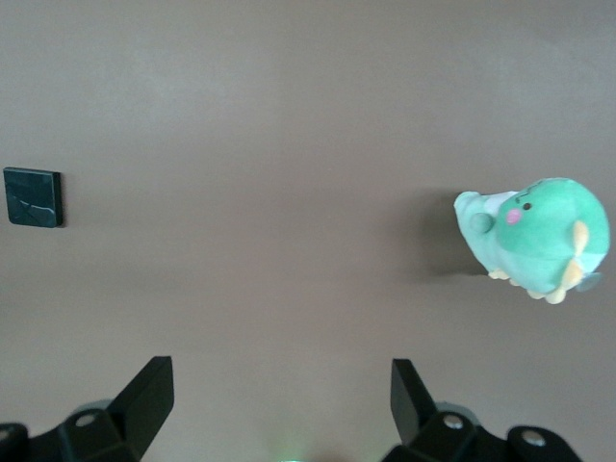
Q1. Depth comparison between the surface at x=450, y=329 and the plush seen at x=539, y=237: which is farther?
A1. That's the surface at x=450, y=329.

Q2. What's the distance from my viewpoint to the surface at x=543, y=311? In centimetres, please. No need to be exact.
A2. Roughly 58 centimetres from the viewpoint.

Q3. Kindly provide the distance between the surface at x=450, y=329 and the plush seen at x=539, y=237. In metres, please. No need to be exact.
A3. Somewhere around 0.26 metres.

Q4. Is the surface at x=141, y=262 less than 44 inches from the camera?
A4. yes

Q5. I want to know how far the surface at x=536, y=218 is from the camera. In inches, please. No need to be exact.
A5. It's 15 inches away.

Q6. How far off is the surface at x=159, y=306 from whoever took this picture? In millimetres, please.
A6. 597 millimetres.

